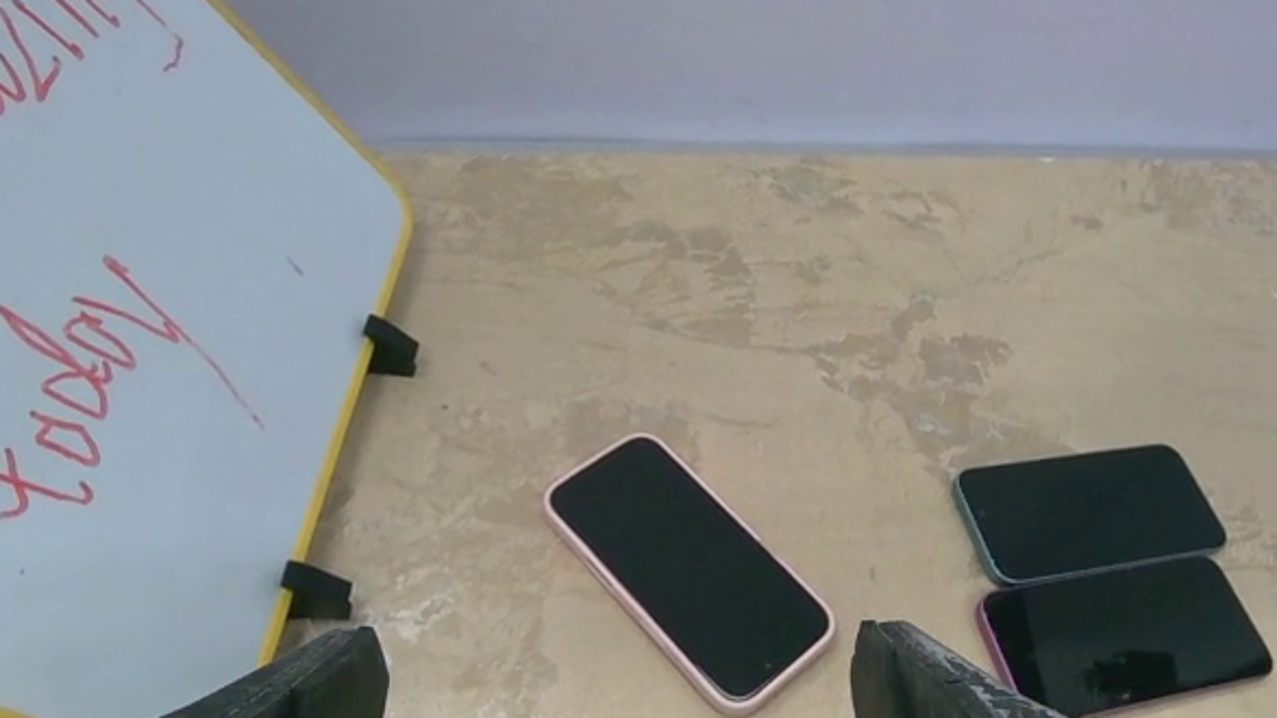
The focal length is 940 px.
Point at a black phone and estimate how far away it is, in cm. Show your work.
Position in the image: (1108, 640)
Endpoints: (1113, 570), (1136, 703)
Span in the image = sqrt((1136 - 1113)^2 + (703 - 570)^2) = 135 px
True span: about 7.0 cm
Depth = focal length * true span / span in the image = 940 * 7.0 / 135 = 48.7 cm
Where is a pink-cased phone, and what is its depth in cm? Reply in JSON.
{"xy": [736, 706], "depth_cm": 42.3}
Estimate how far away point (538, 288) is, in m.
0.565
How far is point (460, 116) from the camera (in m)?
0.645
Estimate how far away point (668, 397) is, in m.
0.531
